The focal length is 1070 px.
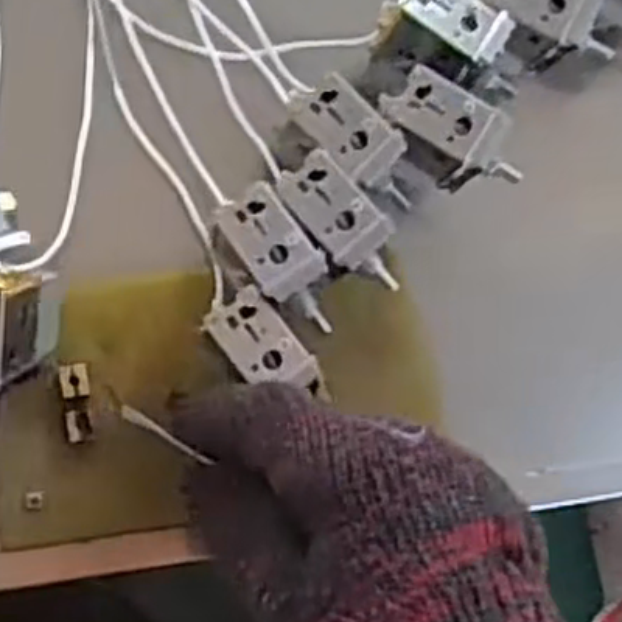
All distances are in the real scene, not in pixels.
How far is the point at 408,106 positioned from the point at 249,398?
12.3 cm

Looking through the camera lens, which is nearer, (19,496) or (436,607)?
(436,607)

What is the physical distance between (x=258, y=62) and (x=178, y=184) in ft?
0.18

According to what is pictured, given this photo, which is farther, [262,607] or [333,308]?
[333,308]

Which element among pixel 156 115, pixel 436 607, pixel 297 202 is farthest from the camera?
pixel 156 115

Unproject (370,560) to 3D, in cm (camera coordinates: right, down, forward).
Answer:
(1.6, 6.9, 29.2)

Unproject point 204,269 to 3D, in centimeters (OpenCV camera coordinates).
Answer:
(-4.2, -1.6, 41.8)

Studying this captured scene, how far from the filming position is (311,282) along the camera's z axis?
1.182 feet

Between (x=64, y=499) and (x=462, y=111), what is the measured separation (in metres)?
0.20

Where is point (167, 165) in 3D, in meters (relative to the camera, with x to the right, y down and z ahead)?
(-0.057, -0.057, 0.421)

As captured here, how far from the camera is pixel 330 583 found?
29.6 cm

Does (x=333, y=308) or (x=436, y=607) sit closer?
(x=436, y=607)

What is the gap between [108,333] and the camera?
1.345 ft

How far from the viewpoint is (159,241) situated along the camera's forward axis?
16.48 inches

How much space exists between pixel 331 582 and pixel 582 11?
230mm

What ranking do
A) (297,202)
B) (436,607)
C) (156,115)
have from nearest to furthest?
(436,607), (297,202), (156,115)

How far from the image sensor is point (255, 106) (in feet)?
1.39

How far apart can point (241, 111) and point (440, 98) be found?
82mm

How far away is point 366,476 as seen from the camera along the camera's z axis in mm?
296

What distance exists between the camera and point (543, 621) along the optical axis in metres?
0.31

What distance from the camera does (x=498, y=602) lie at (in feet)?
0.98

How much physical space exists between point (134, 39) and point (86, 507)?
0.18 metres

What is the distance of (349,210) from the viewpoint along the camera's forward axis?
14.55 inches
